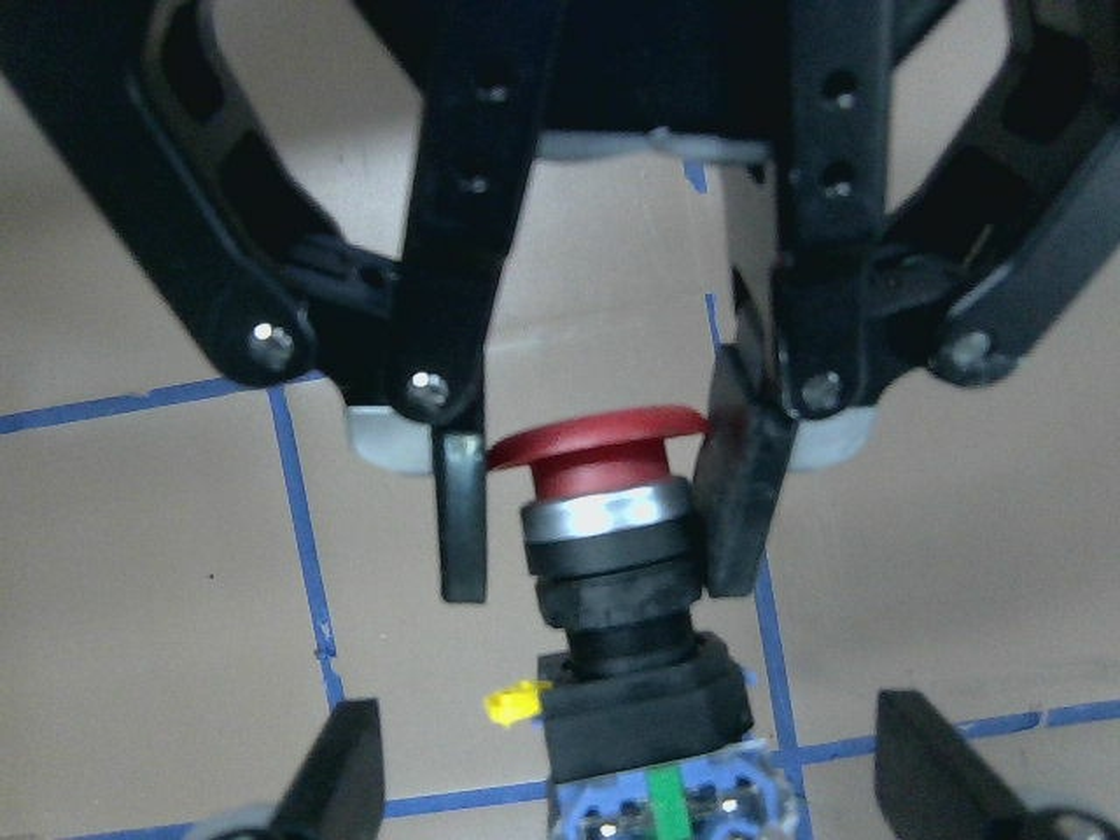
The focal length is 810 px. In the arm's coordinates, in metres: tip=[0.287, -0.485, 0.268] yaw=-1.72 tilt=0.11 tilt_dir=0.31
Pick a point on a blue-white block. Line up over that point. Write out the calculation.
Blue-white block: pixel (674, 809)
Spot straight below the gripper: (623, 713)
Gap right in the image ≈ 0.007 m
Gap up in the image ≈ -0.002 m
Image right, in the arm's axes = (cos(yaw), sin(yaw)) = (cos(-1.72), sin(-1.72)) = (-0.149, -0.989)
Image up, in the arm's axes = (-sin(yaw), cos(yaw)) = (0.989, -0.149)
Move = gap right × image right + gap up × image up = 0.007 × (-0.149, -0.989) + (-0.002) × (0.989, -0.149) = (-0.003, -0.007) m
Goal = tip + move = (0.287, -0.485) + (-0.003, -0.007) = (0.284, -0.492) m
Distance to move = √((-0.003)² + (-0.007)²) = 0.008 m
Lined up already (within 0.02 m)? 0.008 < 0.02, so yes
